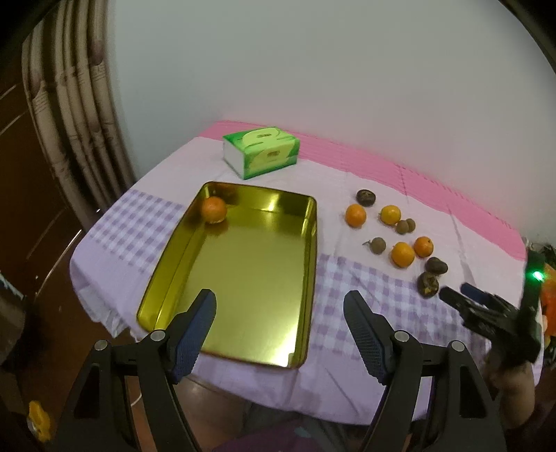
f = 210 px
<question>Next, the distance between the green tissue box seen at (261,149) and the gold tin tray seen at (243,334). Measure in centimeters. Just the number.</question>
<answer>31.4</answer>
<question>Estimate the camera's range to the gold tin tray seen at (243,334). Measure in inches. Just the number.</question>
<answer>8.8</answer>
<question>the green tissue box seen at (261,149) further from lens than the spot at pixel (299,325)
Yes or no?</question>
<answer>yes</answer>
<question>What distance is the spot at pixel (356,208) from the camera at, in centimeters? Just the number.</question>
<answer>33.7</answer>
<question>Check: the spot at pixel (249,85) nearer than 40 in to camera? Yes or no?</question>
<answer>yes</answer>
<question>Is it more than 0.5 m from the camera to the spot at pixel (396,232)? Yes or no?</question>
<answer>no</answer>
